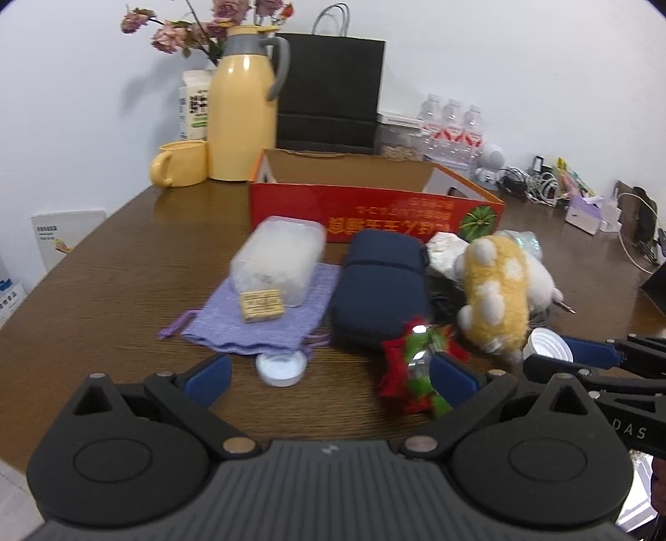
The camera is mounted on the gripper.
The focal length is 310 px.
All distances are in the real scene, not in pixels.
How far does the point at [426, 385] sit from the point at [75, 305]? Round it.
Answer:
30 centimeters.
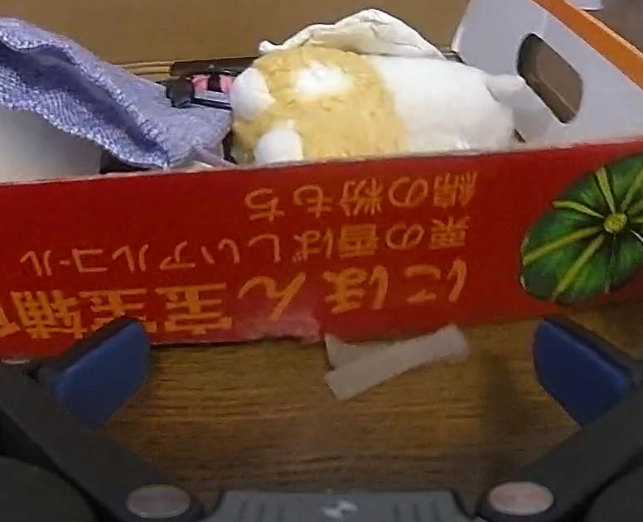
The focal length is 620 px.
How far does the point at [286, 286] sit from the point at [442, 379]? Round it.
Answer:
6 centimeters.
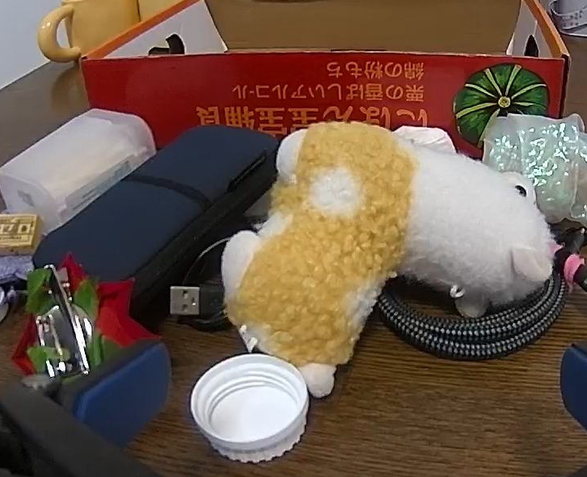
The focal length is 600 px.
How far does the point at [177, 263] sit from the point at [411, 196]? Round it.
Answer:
11 centimeters.
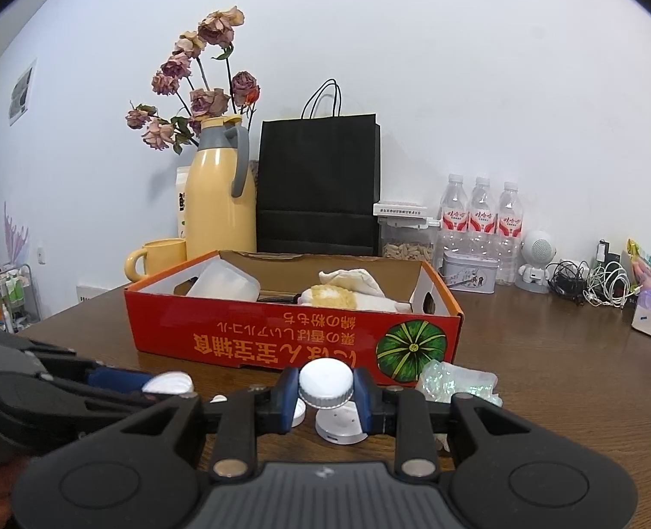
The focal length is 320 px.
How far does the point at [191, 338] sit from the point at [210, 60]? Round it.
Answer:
83 centimeters.
